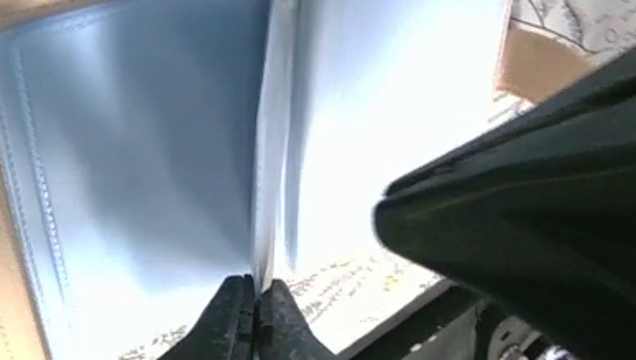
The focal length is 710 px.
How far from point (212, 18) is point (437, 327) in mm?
200

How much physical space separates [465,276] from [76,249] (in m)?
0.088

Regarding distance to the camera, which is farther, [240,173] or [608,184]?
[240,173]

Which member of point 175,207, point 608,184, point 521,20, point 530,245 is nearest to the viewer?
point 608,184

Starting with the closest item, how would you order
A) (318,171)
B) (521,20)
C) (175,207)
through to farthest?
(175,207) < (318,171) < (521,20)

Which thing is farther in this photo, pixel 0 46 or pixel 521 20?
pixel 521 20

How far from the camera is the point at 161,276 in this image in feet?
0.598

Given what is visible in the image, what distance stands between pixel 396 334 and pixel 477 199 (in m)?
0.175

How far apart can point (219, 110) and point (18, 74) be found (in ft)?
0.160

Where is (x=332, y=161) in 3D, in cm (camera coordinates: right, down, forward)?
(0.4, -0.5, 19.6)

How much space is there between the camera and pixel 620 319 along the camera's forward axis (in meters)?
0.130

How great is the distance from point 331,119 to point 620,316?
87 mm

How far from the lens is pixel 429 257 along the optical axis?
15.1 centimetres

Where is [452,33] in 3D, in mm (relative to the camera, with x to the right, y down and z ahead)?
(37, -41, 202)

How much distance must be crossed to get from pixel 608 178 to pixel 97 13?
95 mm

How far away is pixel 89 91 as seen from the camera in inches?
5.61

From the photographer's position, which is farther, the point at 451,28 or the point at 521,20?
the point at 521,20

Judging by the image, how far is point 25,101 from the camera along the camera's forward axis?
13.5cm

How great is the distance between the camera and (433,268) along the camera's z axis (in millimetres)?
153

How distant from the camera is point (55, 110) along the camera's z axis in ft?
0.460

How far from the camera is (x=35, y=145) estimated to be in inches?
5.56

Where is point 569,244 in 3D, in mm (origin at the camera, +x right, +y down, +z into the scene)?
(43, 11, 124)

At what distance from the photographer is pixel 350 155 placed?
20.1 centimetres
